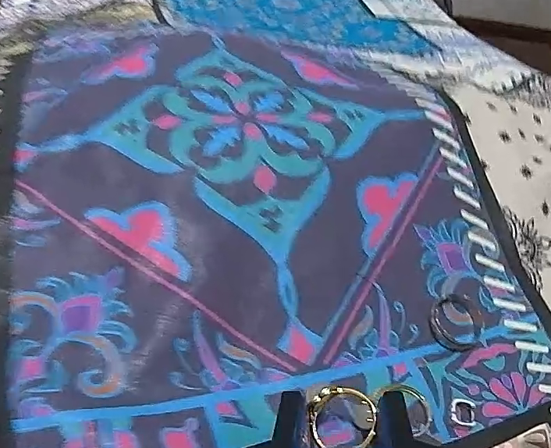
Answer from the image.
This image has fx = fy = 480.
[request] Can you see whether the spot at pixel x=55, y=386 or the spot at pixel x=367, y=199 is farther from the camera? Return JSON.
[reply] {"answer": "spot at pixel x=367, y=199"}
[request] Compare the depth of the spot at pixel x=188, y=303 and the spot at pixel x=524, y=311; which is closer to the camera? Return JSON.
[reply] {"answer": "spot at pixel x=188, y=303"}
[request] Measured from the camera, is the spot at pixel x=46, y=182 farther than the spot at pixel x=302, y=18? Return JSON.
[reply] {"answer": false}
